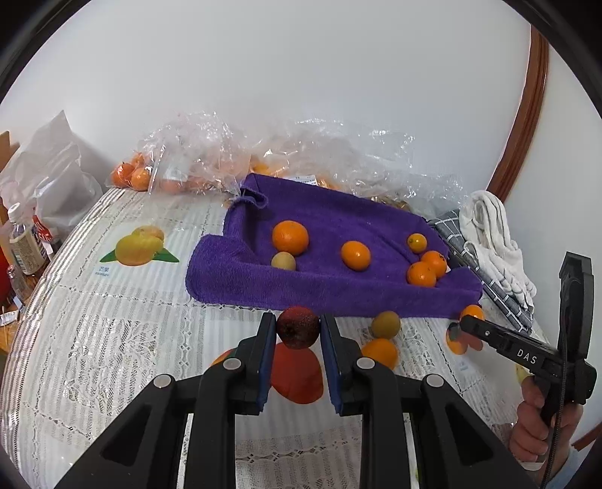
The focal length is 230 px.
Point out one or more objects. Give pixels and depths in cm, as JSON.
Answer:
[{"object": "counter", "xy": [113, 339], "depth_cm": 12.5}, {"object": "orange", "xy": [380, 353], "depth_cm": 15.9}, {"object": "dark red fruit", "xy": [298, 327], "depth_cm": 11.3}, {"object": "purple towel", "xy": [331, 286], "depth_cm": 19.0}]

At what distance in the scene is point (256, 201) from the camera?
281 mm

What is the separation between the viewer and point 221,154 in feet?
0.979

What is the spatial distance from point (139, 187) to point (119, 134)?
0.640 feet

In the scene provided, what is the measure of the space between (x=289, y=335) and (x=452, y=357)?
0.206 meters

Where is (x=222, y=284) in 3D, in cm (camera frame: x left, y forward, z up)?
(6.0, 17.4, -1.8)

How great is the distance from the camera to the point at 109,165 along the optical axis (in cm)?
34.1

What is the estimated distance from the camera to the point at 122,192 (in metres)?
0.266

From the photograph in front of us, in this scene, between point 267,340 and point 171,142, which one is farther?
point 171,142

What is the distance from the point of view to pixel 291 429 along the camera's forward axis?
122 millimetres

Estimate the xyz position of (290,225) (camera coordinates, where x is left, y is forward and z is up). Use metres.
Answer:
(0.009, 0.246, 0.038)

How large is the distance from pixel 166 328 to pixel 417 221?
16.47 inches

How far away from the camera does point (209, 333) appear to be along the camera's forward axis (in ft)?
0.528

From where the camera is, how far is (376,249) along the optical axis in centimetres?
31.5

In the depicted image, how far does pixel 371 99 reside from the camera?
359mm

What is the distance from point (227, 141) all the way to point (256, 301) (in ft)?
0.840

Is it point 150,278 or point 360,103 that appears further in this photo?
point 360,103

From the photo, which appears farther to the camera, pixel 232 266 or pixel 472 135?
pixel 472 135
